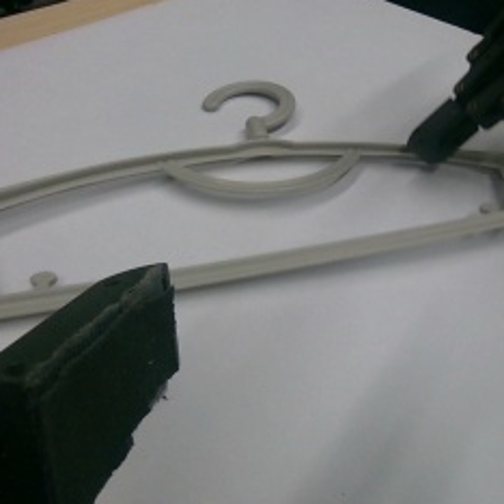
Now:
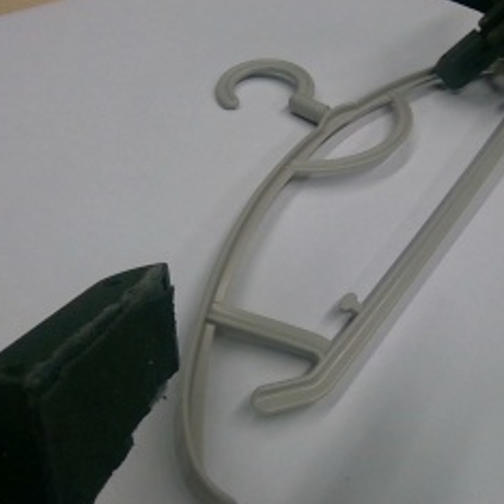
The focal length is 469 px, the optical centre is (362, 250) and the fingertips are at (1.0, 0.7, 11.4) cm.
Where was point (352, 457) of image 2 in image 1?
[342, 461]
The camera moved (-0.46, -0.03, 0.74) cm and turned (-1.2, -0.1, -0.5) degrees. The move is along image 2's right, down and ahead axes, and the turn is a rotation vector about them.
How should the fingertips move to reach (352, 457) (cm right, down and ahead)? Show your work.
Match in image 1: (342, 461)
Lens distortion: small
Without the rotation = (342, 461) rotated by (1.2, 0.1, 0.5) degrees = (341, 449)
Shift in x = 341 − 352 = -11 px
Pixels from centre = 341 − 362 = -21 px
Depth = (focal length × move right − pixels from centre × move ahead) / shift = (469 × (-0.46) − (-21) × 0.74) / (-11) = (-215.74 − (-15.54)) / (-11) = -200.2 / (-11) = 18.2 cm
Right of the camera = (x − centre x) × depth / focal length = (352 − 362) × 18.2 / 469 = -0.4 cm
Down from the camera = (y − centre y) × depth / focal length = (457 − 250) × 18.2 / 469 = 8.0 cm
Offset = (right, down, depth) − fingertips = (-0.4, 8.0, 18.2) − (1.0, 0.7, 11.4) = (-1.4, 7.3, 6.8) cm
Between the fingers? no
